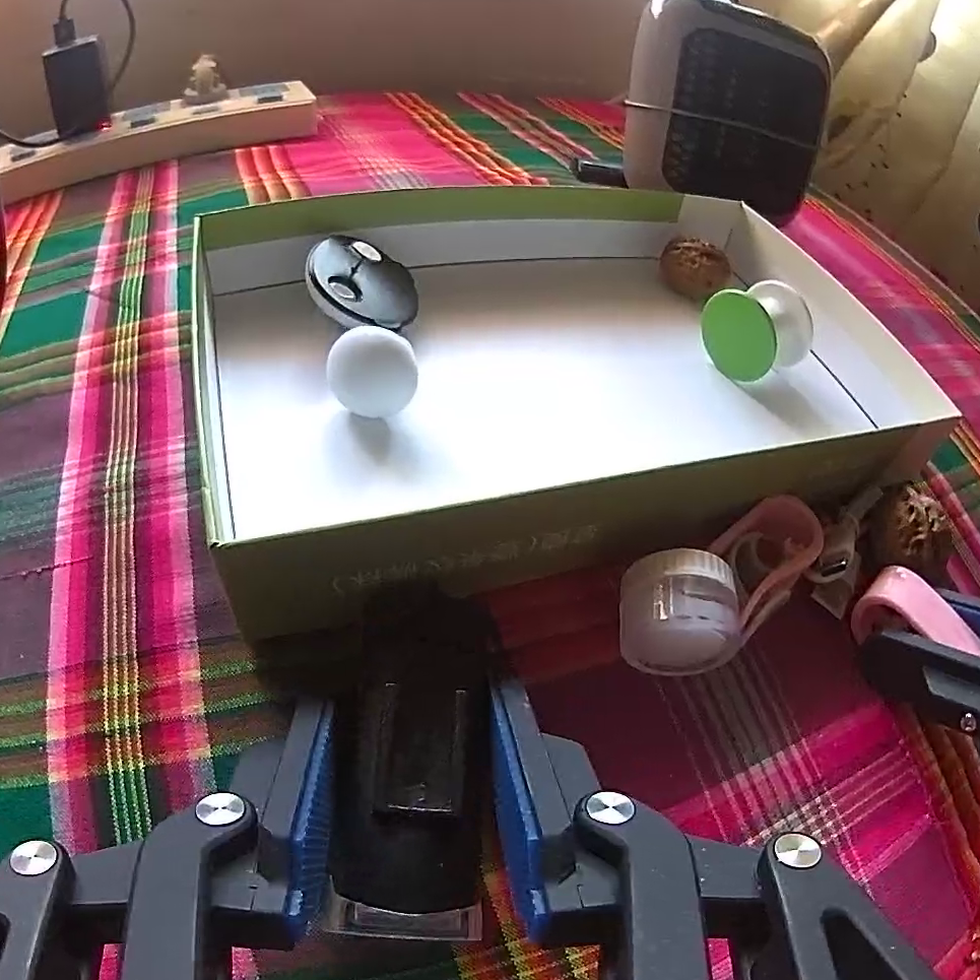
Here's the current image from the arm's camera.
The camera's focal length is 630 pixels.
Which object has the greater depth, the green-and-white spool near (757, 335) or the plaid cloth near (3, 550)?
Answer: the green-and-white spool
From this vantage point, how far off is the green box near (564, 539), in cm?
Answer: about 13.3 cm
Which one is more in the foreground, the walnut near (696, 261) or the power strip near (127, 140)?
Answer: the walnut
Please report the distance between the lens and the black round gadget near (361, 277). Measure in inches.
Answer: about 7.3 in
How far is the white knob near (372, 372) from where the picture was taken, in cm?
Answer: about 16.0 cm
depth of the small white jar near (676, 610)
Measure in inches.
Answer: about 4.6 in
